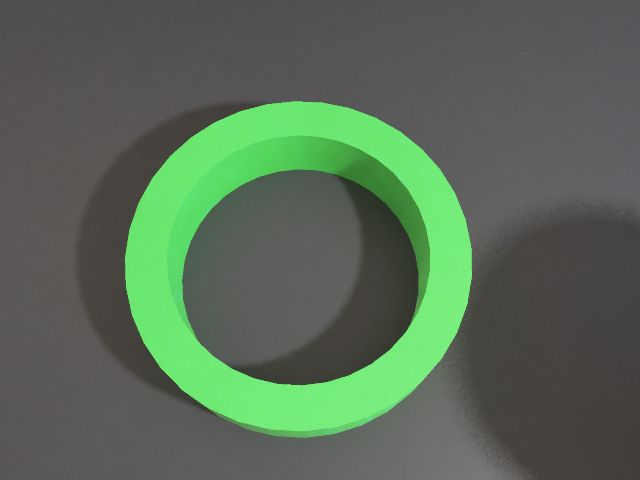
The offset in depth of the point at (237, 5) relative to the point at (358, 131) is 0.045 m.
Of the point at (260, 80) and the point at (171, 381), the camera is farther from the point at (260, 80).
The depth of the point at (67, 144) is 0.239 m.
The range from the camera to the point at (311, 402) is 0.186 m.
Taking depth into account, the point at (237, 5) and the point at (171, 381) are 0.140 m apart.
The camera's distance to the point at (431, 182) comes out to 0.209 m.
